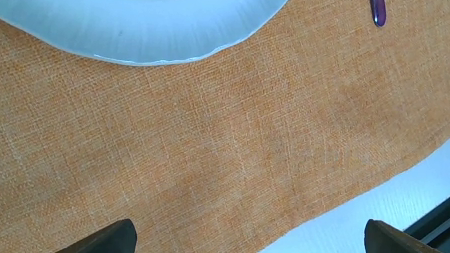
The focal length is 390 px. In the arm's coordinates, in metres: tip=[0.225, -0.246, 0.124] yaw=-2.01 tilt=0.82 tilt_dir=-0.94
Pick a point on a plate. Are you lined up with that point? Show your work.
Plate: pixel (133, 1)
Where the gripper would land if lowered vertically: (172, 182)
Error right in the picture ≈ -0.023 m
Error up in the picture ≈ 0.096 m
Picture right, in the arm's axes = (cos(yaw), sin(yaw)) = (cos(-2.01), sin(-2.01)) = (-0.425, -0.905)
Picture up, in the arm's axes = (-sin(yaw), cos(yaw)) = (0.905, -0.425)
Move = error right * picture right + error up * picture up = -0.023 * (-0.425, -0.905) + 0.096 * (0.905, -0.425) = (0.097, -0.020) m
Goal = tip + move = (0.225, -0.246) + (0.097, -0.020) = (0.322, -0.266) m
Distance to move = sqrt(0.097^2 + (-0.020)^2) = 0.099 m
Lined up (within 0.02 m)? 0.099 >= 0.02, so no
